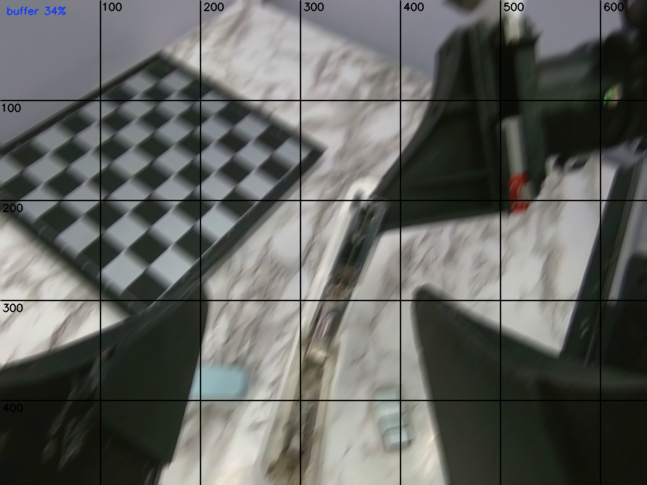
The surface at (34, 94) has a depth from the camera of 19.8 inches.
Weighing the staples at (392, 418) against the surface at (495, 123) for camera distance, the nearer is the surface at (495, 123).
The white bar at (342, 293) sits 9.0 inches from the camera.
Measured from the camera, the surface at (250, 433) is 14.8 inches away.
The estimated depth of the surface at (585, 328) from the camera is 18.2 inches.
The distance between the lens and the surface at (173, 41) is 25.5 inches.
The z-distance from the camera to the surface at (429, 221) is 9.2 inches.
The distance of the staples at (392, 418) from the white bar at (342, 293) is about 8.6 inches.
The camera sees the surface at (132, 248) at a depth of 17.2 inches.
